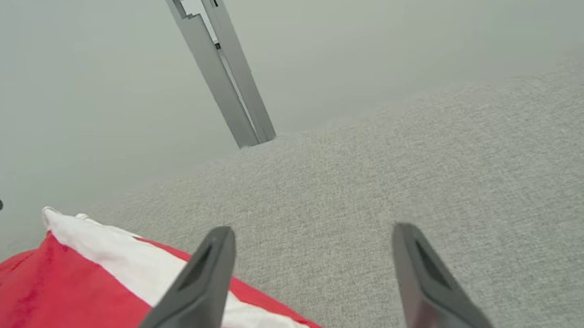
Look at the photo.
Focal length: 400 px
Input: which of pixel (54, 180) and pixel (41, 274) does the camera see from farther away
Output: Pixel (54, 180).
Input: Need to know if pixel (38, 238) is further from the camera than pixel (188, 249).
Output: Yep.
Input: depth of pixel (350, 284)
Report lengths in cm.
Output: About 19.9 centimetres.
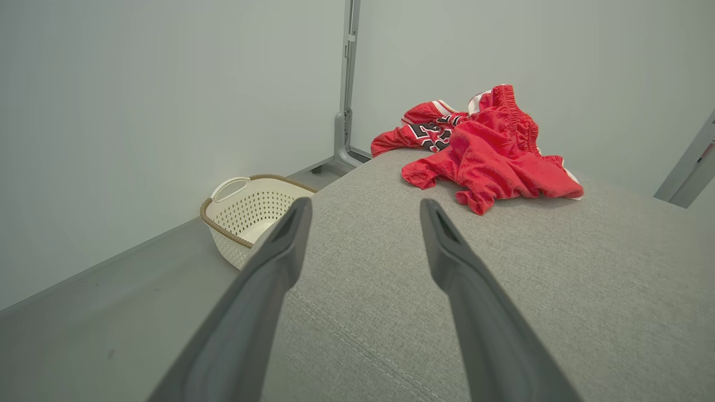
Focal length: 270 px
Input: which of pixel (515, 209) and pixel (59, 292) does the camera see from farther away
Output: Pixel (59, 292).
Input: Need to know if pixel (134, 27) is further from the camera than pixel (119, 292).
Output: Nope.
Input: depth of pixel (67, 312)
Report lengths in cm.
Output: About 51.5 centimetres.
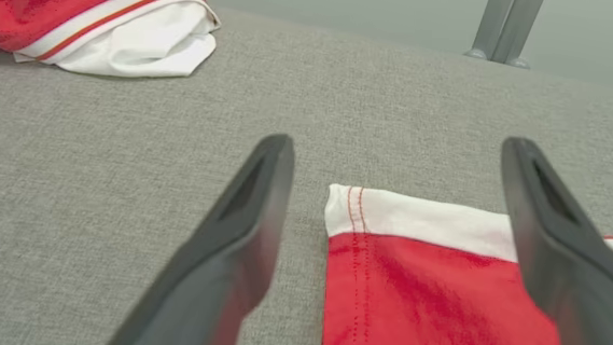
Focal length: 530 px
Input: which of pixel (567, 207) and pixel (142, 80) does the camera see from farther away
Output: Pixel (142, 80).
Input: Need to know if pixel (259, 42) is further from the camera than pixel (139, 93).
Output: Yep.
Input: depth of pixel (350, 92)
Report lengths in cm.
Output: About 35.5 centimetres.
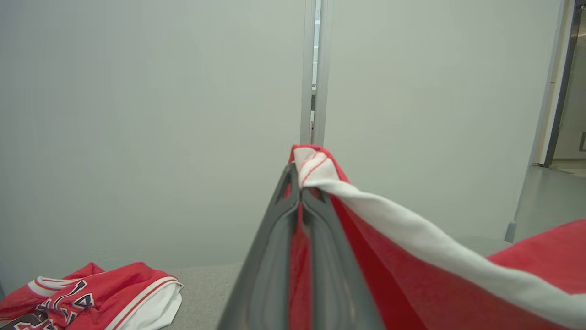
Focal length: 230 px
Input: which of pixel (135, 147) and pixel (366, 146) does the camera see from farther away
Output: Pixel (366, 146).
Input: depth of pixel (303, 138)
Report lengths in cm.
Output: About 72.7 centimetres.
